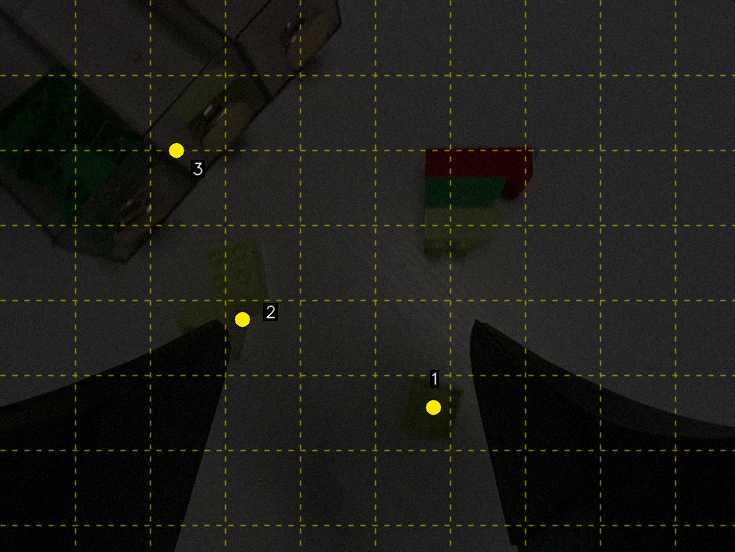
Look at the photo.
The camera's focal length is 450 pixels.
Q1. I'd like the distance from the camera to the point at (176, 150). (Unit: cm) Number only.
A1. 28.3

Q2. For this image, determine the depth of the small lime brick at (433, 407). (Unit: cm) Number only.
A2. 26.4

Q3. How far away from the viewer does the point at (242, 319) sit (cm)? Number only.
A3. 30.1

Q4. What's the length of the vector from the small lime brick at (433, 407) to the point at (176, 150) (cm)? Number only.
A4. 22.5

